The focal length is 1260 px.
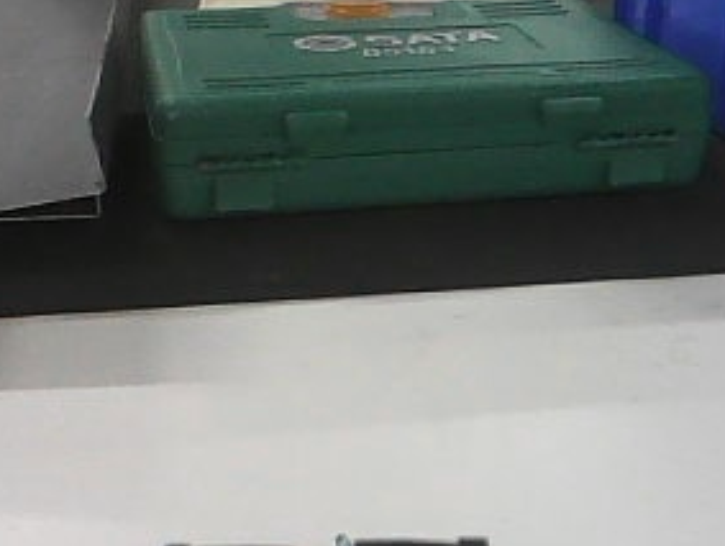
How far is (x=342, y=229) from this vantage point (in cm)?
76.9

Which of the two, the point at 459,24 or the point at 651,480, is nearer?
the point at 651,480

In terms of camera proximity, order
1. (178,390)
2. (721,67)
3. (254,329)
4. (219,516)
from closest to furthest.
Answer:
1. (219,516)
2. (178,390)
3. (254,329)
4. (721,67)

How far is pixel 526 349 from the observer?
2.253 feet

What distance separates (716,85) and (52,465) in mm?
560

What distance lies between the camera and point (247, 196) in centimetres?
75.2

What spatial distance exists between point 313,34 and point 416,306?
0.248 meters

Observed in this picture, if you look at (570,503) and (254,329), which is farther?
(254,329)

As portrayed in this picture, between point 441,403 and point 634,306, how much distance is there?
16.6 centimetres

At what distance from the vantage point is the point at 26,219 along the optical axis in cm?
74.5

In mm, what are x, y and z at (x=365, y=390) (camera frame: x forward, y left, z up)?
(641, -1, -60)

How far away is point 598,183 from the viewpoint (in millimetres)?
796

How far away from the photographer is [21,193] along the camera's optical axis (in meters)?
0.661

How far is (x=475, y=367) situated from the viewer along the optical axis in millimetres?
666

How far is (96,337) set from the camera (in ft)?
2.288

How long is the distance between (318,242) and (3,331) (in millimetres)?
192

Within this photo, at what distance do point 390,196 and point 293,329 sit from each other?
116mm

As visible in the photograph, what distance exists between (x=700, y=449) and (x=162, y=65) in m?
0.418

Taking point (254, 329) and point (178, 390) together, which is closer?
point (178, 390)

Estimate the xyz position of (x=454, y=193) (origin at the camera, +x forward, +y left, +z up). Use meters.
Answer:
(0.782, -0.057, 0.049)

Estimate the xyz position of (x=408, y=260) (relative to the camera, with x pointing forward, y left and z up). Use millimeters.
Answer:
(765, -28, 8)

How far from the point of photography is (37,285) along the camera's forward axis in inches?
28.62

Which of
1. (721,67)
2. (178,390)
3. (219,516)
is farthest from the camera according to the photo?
(721,67)
